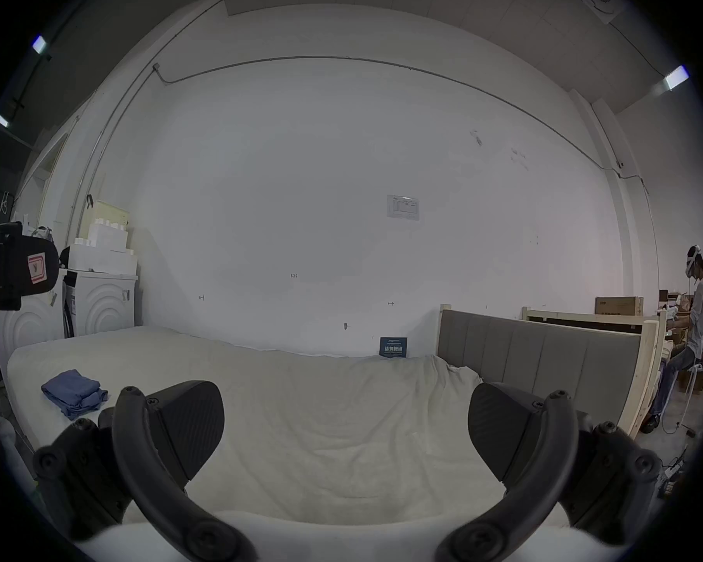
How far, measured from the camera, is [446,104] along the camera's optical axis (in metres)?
1.499

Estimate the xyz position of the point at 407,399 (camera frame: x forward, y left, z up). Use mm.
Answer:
(688, -195, -417)

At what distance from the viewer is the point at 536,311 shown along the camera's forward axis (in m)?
1.328

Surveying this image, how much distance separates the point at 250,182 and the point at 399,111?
1.319 m

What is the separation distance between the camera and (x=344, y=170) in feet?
4.501

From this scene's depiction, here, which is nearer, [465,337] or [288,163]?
[465,337]

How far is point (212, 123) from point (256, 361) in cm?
188.8

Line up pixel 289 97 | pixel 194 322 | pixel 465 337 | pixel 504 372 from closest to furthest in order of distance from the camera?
1. pixel 504 372
2. pixel 465 337
3. pixel 194 322
4. pixel 289 97

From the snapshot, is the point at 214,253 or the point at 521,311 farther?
the point at 521,311

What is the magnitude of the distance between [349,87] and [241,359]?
2168mm

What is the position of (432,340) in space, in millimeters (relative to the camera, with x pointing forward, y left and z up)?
(1367, -535, -395)

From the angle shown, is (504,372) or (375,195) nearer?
(504,372)

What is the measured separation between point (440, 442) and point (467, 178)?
1731 millimetres

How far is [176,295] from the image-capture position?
1227 mm

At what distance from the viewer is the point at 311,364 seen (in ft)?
3.377

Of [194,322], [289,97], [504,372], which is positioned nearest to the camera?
[504,372]

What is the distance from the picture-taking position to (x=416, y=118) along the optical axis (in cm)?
145.1

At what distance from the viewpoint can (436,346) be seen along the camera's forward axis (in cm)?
128.2

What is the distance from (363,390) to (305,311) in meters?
0.669

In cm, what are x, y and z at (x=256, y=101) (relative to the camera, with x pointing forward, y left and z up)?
(133.0, 80.0, 151.0)

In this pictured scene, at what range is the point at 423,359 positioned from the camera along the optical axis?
3.824 ft

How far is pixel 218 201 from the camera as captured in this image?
50.66 inches

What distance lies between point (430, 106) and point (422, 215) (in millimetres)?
1142
